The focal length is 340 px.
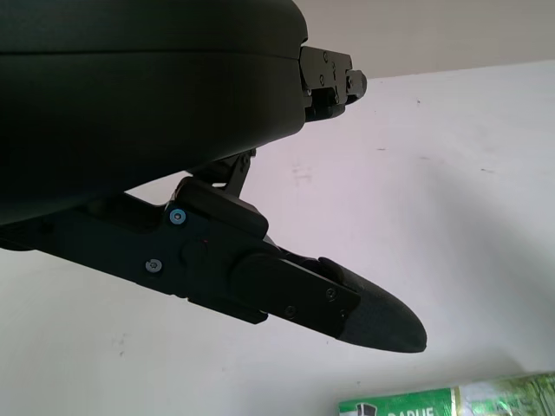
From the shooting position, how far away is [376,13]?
1.310ft

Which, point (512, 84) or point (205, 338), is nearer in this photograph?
point (205, 338)

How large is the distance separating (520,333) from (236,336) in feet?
0.718

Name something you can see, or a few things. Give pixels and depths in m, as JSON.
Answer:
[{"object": "pale wall", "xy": [451, 35], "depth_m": 0.417}]

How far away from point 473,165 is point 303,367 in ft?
0.865

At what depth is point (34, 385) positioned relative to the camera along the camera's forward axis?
0.276 meters

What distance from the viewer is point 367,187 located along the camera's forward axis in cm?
35.2

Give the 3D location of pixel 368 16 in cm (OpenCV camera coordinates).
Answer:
(11.0, -22.4, 40.2)

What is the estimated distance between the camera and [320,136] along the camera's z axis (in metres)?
0.402

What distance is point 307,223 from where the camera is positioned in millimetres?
334

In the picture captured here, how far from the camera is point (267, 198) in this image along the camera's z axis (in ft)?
1.170

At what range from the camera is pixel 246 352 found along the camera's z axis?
269 millimetres

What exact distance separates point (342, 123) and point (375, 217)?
0.139 metres

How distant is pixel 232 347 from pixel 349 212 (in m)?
0.164

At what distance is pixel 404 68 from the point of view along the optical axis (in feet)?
1.470

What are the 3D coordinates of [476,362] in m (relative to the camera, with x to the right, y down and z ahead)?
(0.146, 0.116, 0.246)
